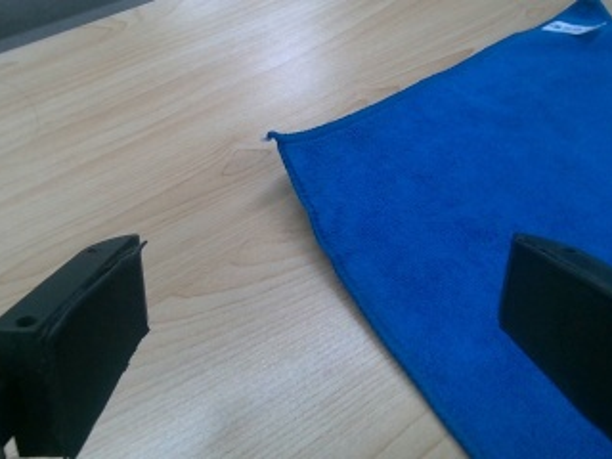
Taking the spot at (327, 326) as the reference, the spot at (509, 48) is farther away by 11 cm.
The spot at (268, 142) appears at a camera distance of 24 cm.
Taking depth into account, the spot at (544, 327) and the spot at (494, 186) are 16 cm apart.
